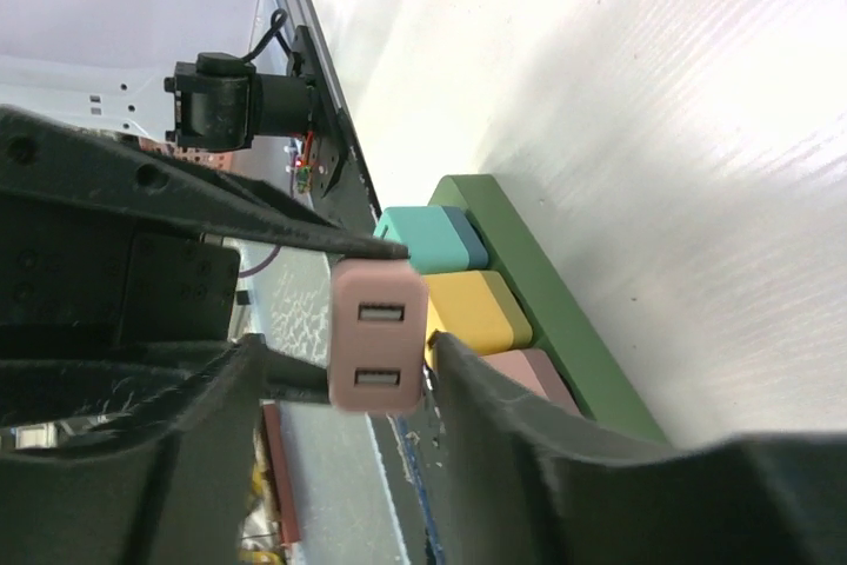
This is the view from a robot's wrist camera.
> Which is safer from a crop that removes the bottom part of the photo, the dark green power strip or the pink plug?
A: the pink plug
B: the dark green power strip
A: the pink plug
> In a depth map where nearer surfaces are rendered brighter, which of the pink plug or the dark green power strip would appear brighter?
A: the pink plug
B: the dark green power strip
A: the pink plug
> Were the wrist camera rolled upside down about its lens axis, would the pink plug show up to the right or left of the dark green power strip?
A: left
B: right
B: right
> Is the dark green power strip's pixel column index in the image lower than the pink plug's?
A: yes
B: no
B: no
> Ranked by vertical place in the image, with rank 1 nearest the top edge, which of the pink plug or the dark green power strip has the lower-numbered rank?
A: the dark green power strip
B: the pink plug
B: the pink plug
